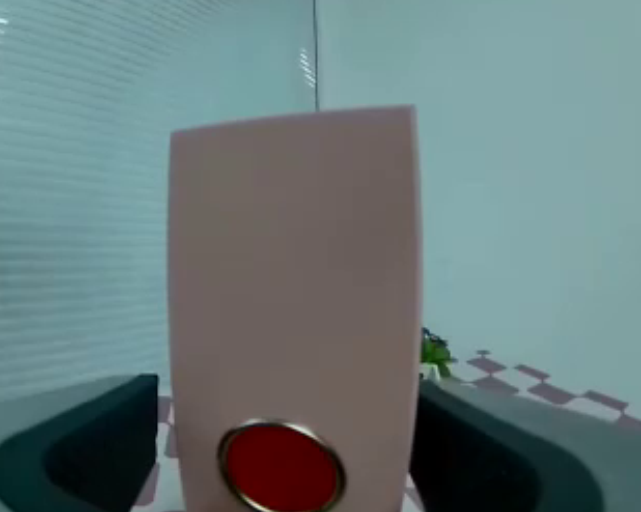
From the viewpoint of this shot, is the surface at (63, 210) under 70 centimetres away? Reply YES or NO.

YES

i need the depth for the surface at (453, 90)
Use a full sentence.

From where the picture was taken, the surface at (453, 90) is about 95.7 centimetres away.

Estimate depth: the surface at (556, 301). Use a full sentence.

The picture puts the surface at (556, 301) at a depth of 83.7 centimetres.

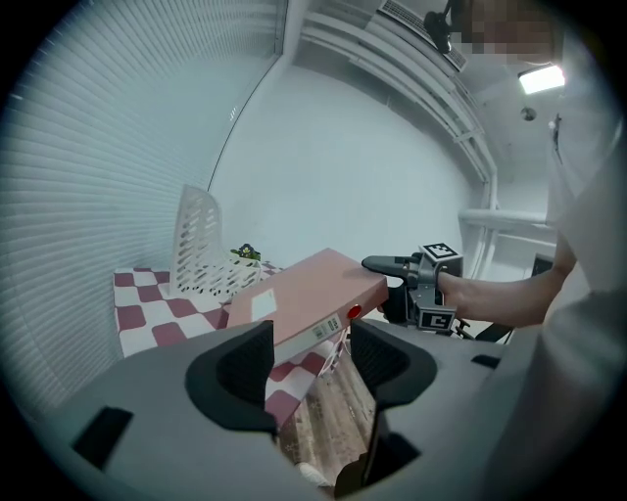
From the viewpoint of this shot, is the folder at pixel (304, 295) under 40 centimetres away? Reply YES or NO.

YES

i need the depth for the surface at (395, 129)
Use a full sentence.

From where the picture was taken, the surface at (395, 129) is about 118.0 centimetres away.

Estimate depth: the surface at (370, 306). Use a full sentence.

The picture puts the surface at (370, 306) at a depth of 23.9 centimetres.

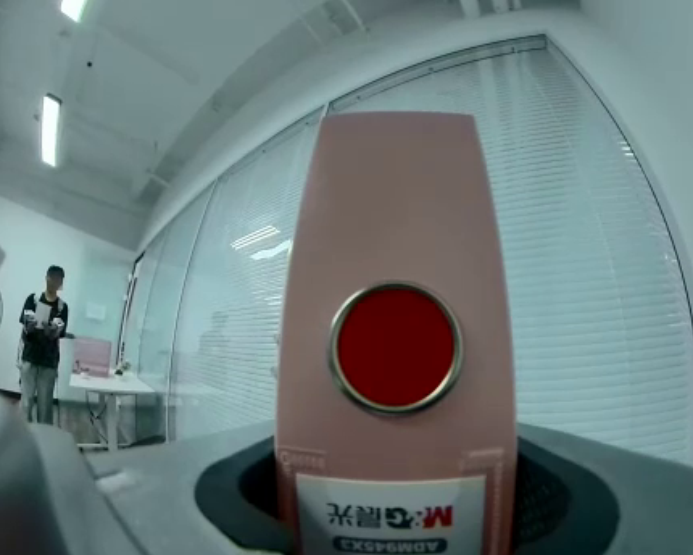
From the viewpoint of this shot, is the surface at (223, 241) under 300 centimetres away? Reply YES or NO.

YES

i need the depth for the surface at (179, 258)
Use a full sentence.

From where the picture was taken, the surface at (179, 258) is about 178.2 centimetres away.

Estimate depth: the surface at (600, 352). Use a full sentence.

The picture puts the surface at (600, 352) at a depth of 29.4 centimetres.

